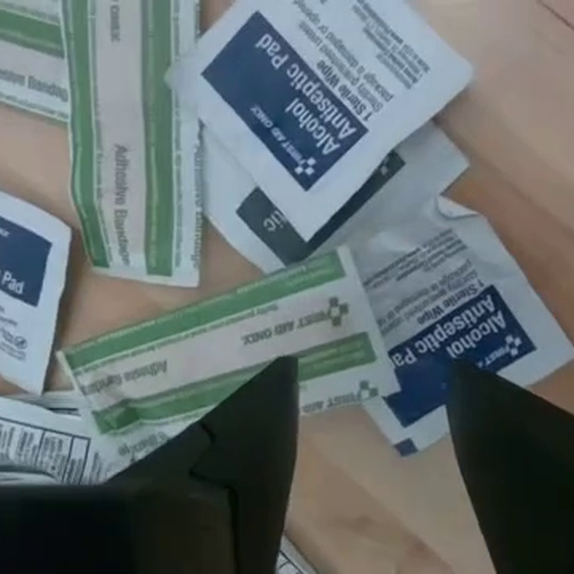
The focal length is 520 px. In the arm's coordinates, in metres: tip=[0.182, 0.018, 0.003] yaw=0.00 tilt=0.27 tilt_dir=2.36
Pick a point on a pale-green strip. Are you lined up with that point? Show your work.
Pale-green strip: pixel (228, 343)
Where the gripper would land: (383, 360)
Error right in the picture ≈ -0.039 m
Error up in the picture ≈ 0.001 m
Picture right, in the arm's axes = (cos(yaw), sin(yaw)) = (cos(0.00), sin(0.00)) = (1.000, 0.000)
Picture up, in the arm's axes = (-sin(yaw), cos(yaw)) = (0.000, 1.000)
Move = error right × picture right + error up × picture up = -0.039 × (1.000, 0.000) + 0.001 × (0.000, 1.000) = (-0.039, 0.001) m
Target = tip + move = (0.182, 0.018) + (-0.039, 0.001) = (0.143, 0.019) m
Distance to move = √((-0.039)² + 0.001²) = 0.039 m
Lined up (within 0.02 m)? 0.039 ≥ 0.02, so no
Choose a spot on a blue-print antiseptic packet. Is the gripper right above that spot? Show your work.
Blue-print antiseptic packet: pixel (459, 327)
Where the gripper would land: (383, 360)
Error right in the picture ≈ 0.017 m
Error up in the picture ≈ 0.008 m
Picture right, in the arm's axes = (cos(yaw), sin(yaw)) = (cos(0.00), sin(0.00)) = (1.000, 0.000)
Picture up, in the arm's axes = (-sin(yaw), cos(yaw)) = (0.000, 1.000)
Move = error right × picture right + error up × picture up = 0.017 × (1.000, 0.000) + 0.008 × (0.000, 1.000) = (0.017, 0.008) m
Target = tip + move = (0.182, 0.018) + (0.017, 0.008) = (0.199, 0.026) m
Distance to move = √(0.017² + 0.008²) = 0.019 m
Lined up (within 0.02 m)? 0.019 < 0.02, so yes
